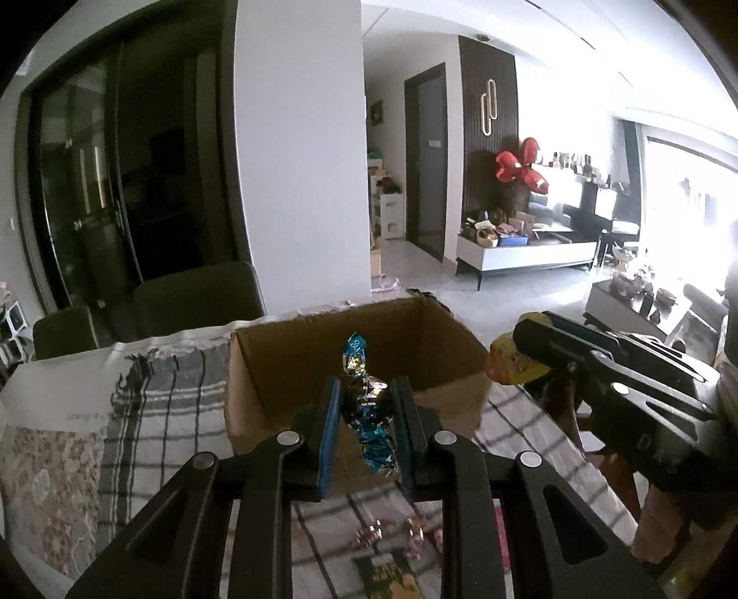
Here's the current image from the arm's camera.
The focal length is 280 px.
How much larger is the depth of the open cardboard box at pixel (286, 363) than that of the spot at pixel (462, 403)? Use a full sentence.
From the camera, the open cardboard box at pixel (286, 363) is more distant than the spot at pixel (462, 403) by 3.6 inches.
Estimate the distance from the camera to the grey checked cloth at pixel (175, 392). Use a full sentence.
The depth of the grey checked cloth at pixel (175, 392) is 15.7 inches.
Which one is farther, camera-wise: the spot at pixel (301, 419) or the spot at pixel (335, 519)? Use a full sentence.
Comparing how far the spot at pixel (301, 419) and the spot at pixel (335, 519) are from the camera, the farther is the spot at pixel (335, 519).
